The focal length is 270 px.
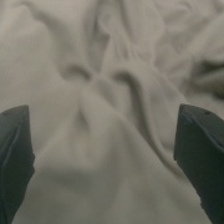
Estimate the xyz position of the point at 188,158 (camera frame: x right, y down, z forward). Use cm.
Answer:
(2.5, 1.5, 9.2)

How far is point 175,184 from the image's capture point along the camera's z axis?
17.8 centimetres

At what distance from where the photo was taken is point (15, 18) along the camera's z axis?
0.761ft

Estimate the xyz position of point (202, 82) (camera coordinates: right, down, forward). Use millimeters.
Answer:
(71, -23, 227)

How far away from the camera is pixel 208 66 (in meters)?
0.223

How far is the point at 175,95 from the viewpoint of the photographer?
22.0 centimetres

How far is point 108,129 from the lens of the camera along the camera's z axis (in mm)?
185

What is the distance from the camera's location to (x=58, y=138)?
0.577 ft

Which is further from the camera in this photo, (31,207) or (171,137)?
(171,137)

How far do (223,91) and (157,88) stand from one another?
5.5cm

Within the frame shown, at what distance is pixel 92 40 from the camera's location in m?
0.241

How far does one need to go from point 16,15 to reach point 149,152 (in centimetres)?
16.7

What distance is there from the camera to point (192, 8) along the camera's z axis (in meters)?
0.312

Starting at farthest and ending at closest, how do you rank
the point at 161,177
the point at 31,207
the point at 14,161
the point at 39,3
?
the point at 39,3, the point at 161,177, the point at 31,207, the point at 14,161

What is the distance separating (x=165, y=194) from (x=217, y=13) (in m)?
0.233

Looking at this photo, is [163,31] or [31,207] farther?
[163,31]

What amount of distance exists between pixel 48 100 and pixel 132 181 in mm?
81

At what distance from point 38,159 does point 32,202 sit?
26 millimetres

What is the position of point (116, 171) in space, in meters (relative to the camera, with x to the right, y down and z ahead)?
(0.002, 0.037, 0.173)

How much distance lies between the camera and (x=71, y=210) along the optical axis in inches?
6.01

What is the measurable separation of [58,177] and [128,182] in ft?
0.143

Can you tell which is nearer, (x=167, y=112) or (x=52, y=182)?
(x=52, y=182)

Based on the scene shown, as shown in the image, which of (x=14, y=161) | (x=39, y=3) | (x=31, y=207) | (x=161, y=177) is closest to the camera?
(x=14, y=161)
